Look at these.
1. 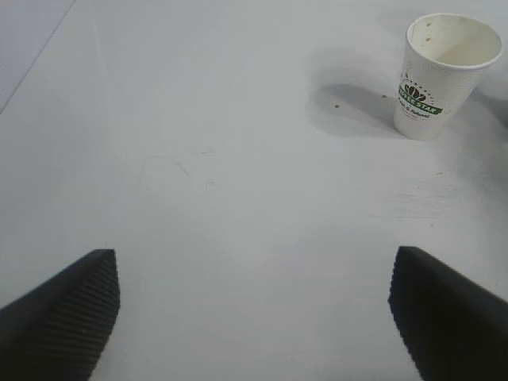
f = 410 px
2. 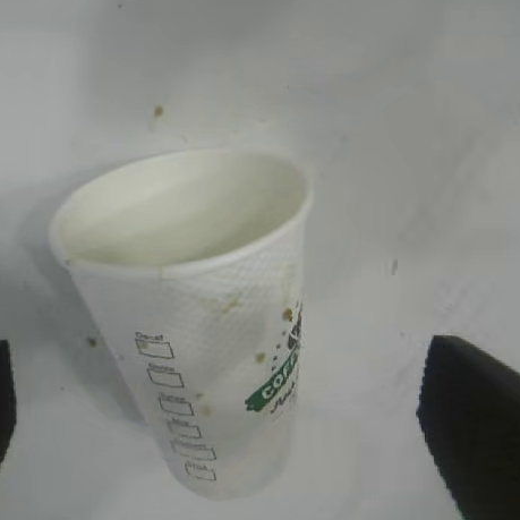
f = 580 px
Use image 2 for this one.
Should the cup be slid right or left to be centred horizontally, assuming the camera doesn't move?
Right.
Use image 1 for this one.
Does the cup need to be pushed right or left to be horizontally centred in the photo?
Left.
